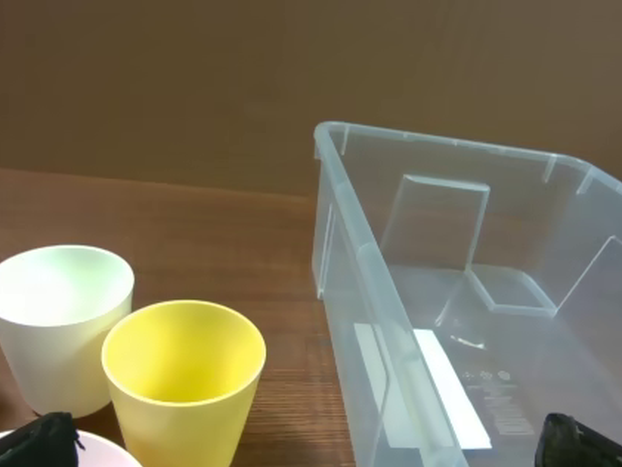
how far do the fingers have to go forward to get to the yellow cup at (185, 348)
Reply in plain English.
Around 0.149m forward.
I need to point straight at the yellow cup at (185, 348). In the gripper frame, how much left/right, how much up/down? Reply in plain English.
You'd move 0.069m left and 0.086m down.
